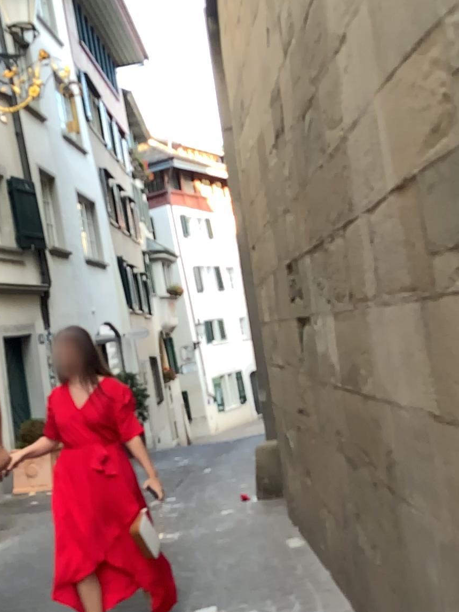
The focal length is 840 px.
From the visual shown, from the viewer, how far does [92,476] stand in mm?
4191

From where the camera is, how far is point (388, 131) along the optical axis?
7.40 feet

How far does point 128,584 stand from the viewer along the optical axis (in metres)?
4.25

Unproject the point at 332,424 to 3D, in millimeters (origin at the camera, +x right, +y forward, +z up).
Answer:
(455, 3790, -517)

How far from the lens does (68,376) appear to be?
4.28 meters

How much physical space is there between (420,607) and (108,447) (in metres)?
2.03

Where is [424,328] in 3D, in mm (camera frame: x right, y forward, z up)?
(504, 2197, -55)

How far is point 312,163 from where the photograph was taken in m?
3.44

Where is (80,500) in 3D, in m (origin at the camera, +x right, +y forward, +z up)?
(-0.73, 4.19, -0.94)

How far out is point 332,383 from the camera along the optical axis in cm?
366

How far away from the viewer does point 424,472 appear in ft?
7.86

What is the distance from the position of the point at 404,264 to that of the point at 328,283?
1.14 metres

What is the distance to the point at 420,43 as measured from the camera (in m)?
1.90

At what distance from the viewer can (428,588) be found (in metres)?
2.47
